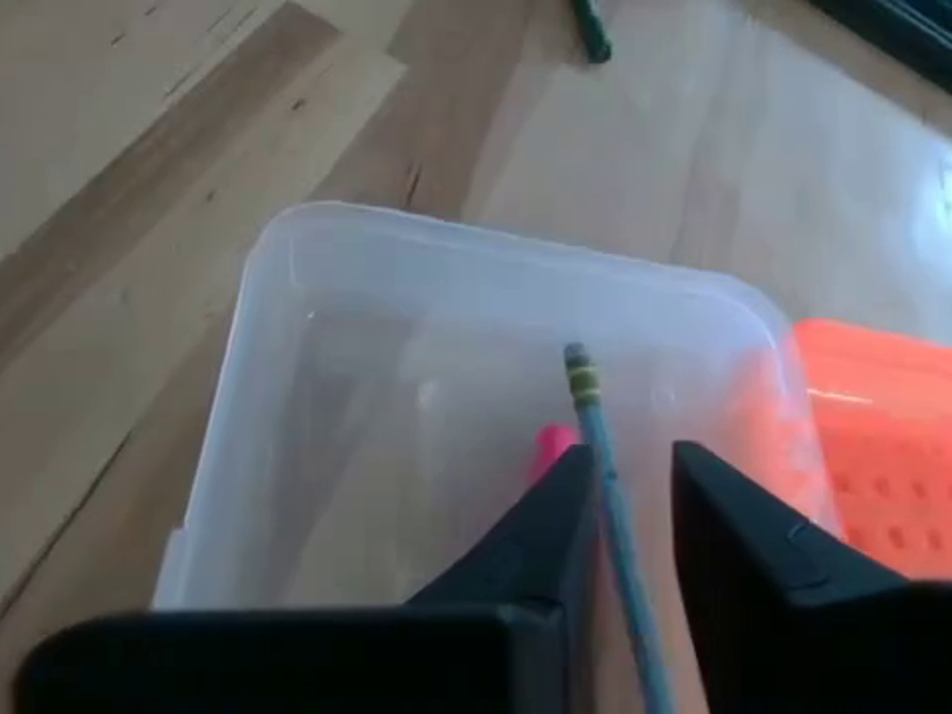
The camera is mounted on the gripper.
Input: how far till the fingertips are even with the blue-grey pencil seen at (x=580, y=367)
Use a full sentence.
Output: The gripper's remaining advance to be level with the blue-grey pencil seen at (x=580, y=367) is 75 mm.
